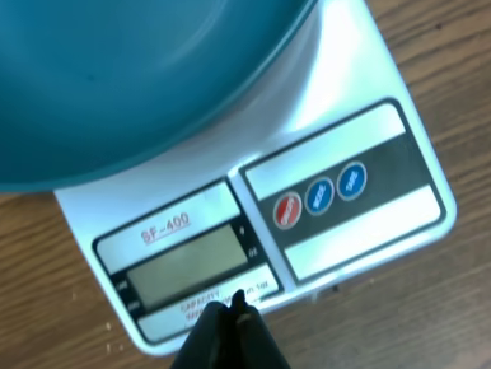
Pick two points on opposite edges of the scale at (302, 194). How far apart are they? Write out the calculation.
Actual size ~ 15.1 cm
Edges: (81, 247), (406, 90)
Apparent size = sqrt((406 - 81)**2 + (247 - 90)**2) = 361 px
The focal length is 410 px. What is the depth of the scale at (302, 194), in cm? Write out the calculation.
Distance = focal length * actual size / apparent size = 410 * 15.1 / 361 = 17.1 cm
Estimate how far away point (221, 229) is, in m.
0.175
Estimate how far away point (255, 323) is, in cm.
8.1
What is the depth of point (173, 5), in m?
0.162
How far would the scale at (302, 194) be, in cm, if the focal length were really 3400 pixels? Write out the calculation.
Distance = focal length * actual size / apparent size = 3400 * 15.1 / 361 = 142.2 cm
